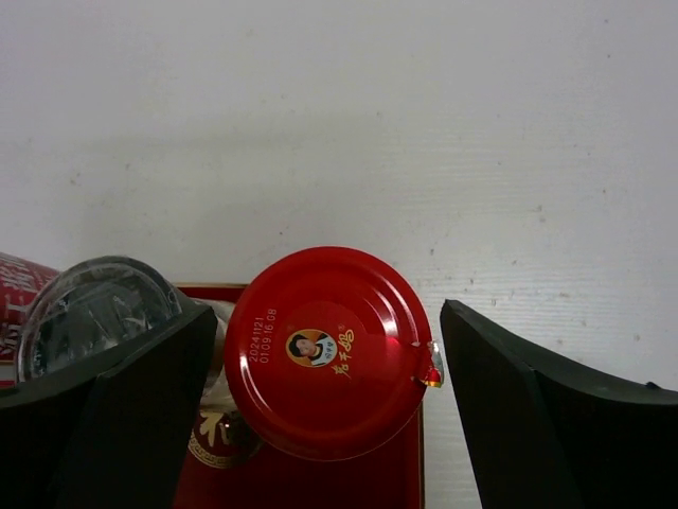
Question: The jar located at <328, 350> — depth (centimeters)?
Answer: 12.7 cm.

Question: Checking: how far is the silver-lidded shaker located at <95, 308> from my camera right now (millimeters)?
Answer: 141 mm.

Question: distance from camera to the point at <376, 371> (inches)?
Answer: 4.9 in.

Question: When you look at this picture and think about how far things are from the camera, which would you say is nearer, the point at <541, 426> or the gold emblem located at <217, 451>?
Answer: The point at <541, 426>.

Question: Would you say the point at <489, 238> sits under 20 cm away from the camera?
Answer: No.

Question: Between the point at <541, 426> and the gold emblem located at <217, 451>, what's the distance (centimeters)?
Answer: 22.5 cm.

